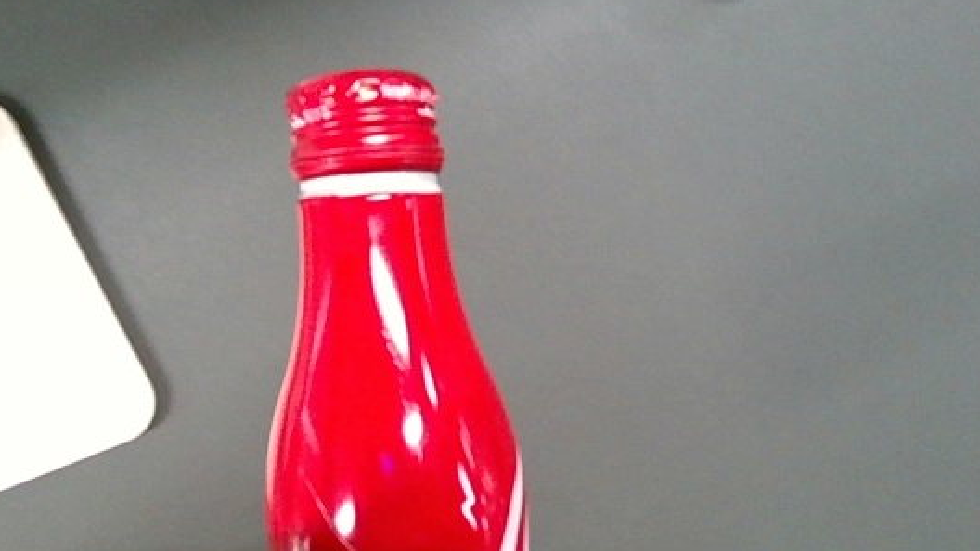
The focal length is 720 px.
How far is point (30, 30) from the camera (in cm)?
47.4
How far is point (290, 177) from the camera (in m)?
0.50
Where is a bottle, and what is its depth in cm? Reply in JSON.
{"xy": [396, 503], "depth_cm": 11.8}
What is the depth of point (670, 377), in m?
0.55
